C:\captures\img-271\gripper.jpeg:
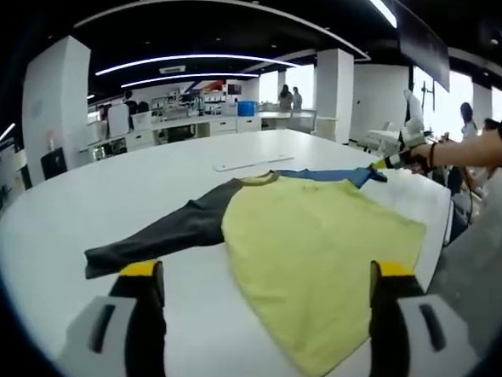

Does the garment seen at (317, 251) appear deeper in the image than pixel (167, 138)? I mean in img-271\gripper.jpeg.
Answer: no
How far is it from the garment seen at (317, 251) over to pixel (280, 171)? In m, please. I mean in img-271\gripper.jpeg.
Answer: 0.321m
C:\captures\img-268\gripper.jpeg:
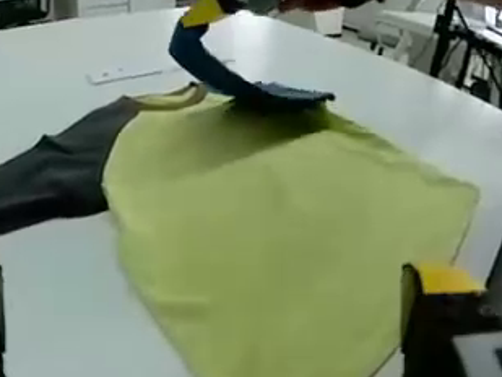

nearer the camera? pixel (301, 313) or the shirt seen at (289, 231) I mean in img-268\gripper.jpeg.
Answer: pixel (301, 313)
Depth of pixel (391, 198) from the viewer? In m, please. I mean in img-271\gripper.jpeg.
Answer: 0.377m
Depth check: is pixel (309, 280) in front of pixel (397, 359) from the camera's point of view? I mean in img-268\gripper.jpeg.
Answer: no
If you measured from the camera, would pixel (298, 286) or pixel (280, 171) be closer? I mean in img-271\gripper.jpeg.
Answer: pixel (298, 286)
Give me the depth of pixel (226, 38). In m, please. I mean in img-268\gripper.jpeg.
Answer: 0.821m
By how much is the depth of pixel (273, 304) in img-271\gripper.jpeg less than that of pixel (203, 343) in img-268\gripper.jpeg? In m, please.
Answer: 0.030m
